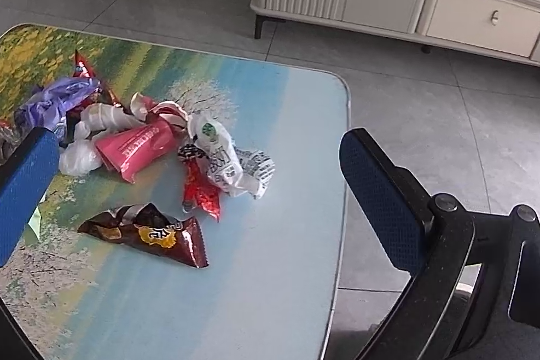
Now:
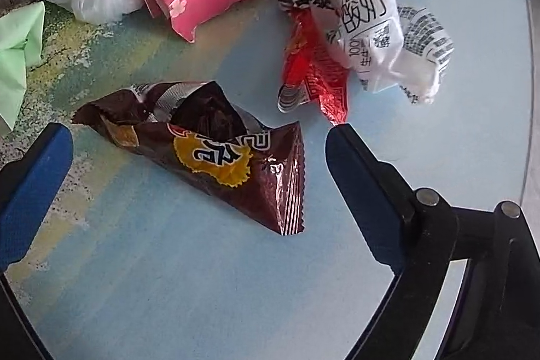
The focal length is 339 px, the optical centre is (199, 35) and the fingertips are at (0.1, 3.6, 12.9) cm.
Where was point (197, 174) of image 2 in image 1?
[152, 245]
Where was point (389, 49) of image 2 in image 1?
[234, 177]
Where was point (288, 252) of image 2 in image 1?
[204, 277]
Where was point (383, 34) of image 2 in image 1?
[230, 170]
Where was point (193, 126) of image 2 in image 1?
[145, 224]
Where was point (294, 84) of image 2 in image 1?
[190, 199]
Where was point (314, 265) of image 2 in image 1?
[220, 280]
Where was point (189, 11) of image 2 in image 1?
[130, 167]
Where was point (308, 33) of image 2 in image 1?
[195, 172]
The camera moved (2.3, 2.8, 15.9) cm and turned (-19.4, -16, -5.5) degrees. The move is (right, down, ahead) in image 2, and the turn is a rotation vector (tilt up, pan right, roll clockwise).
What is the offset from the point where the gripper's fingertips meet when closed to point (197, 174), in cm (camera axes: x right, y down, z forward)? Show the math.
Same point in image 1: (152, 245)
Lens distortion: too large to triangulate
Estimated depth ≈ 12.4 cm
Right of the camera ≈ 0.0 cm
Down from the camera ≈ 5.4 cm
Offset = (right, down, depth) − fingertips = (0.0, 5.4, 12.4) − (0.1, 3.6, 12.9) = (-0.1, 1.8, -0.5) cm
Would the fingertips close on that exact spot? maybe
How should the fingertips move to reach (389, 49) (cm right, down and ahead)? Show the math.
Same point in image 1: (234, 177)
Lens distortion: too large to triangulate
Estimated depth ≈ 12.8 cm
Right of the camera ≈ 8.1 cm
Down from the camera ≈ 0.6 cm
Offset = (right, down, depth) − fingertips = (8.1, 0.6, 12.8) − (0.1, 3.6, 12.9) = (8.0, -3.0, -0.1) cm
Would the fingertips close on that exact spot? no
